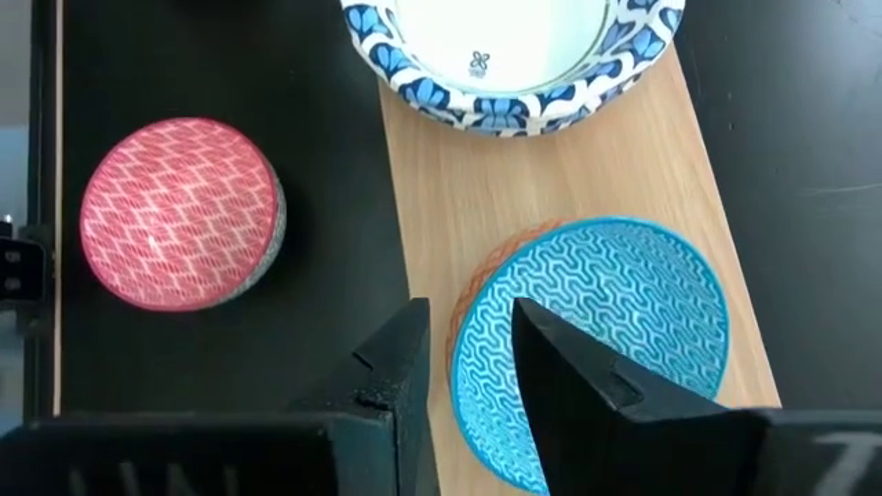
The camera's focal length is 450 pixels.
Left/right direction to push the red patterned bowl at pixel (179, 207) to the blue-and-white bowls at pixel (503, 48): right.
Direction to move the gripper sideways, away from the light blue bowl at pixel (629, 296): left.
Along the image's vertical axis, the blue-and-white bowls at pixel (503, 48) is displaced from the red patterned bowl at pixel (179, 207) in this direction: up.
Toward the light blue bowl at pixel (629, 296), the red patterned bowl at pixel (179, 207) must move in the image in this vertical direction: down.
